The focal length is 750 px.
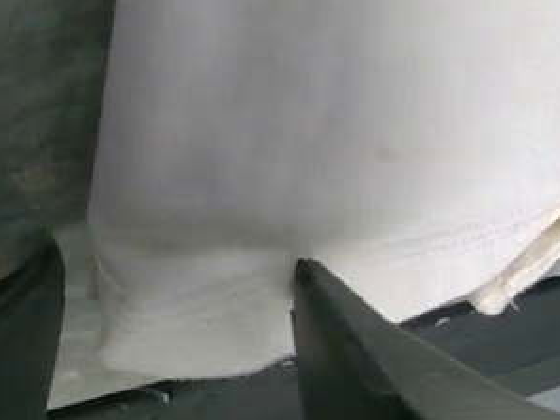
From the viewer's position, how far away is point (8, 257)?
139 mm

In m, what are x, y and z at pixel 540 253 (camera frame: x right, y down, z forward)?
(0.066, 0.011, 0.196)

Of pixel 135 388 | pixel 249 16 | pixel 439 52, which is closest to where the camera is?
pixel 249 16

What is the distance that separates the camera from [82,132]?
0.122m

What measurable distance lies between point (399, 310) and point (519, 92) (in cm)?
5.8

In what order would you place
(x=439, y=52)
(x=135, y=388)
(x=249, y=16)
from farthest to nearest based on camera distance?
(x=135, y=388)
(x=439, y=52)
(x=249, y=16)

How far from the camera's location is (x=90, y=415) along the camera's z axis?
20.3 centimetres

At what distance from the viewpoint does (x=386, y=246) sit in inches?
6.52

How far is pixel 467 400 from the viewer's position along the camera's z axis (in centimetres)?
8.3

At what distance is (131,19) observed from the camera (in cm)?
10.6

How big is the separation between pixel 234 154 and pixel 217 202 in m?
0.010

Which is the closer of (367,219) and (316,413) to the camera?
(316,413)

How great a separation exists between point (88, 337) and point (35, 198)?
55 mm

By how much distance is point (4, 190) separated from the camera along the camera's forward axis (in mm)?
125

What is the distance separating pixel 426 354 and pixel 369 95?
2.19 inches

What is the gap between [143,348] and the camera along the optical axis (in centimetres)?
15.5

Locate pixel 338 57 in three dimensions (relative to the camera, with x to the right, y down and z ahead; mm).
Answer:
(10, -26, 129)

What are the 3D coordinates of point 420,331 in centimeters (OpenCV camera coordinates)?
(4.8, 4.2, 26.7)

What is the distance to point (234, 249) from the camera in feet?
0.477

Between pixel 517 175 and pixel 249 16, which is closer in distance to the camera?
pixel 249 16

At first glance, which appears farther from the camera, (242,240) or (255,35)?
(242,240)

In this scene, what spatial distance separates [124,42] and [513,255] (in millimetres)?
123
